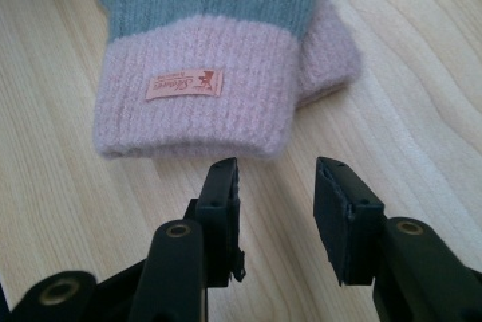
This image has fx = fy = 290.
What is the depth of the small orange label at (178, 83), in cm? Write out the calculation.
Actual size ≈ 3.0 cm
Endpoints: (149, 85), (222, 81)
Apparent size = √((222 - 149)² + (85 - 81)²) = 73 px
Depth = focal length · actual size / apparent size = 290 · 3.0 / 73 = 11.9 cm
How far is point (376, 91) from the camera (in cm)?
13.5
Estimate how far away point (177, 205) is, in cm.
13.9
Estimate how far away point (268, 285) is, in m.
0.13
